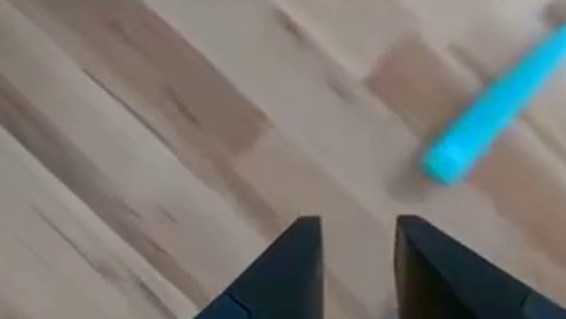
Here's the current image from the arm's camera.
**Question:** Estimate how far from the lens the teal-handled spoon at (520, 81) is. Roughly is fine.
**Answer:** Roughly 12 inches.

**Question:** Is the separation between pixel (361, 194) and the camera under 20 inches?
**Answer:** yes

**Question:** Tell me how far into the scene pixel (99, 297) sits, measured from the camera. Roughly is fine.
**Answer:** Close to 11 inches.

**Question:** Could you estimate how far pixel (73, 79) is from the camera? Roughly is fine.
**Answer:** Depth: 12 inches.

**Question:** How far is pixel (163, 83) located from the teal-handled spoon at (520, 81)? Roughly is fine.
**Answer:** Best guess: 7 inches.

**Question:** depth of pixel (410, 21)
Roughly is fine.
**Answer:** Around 12 inches.

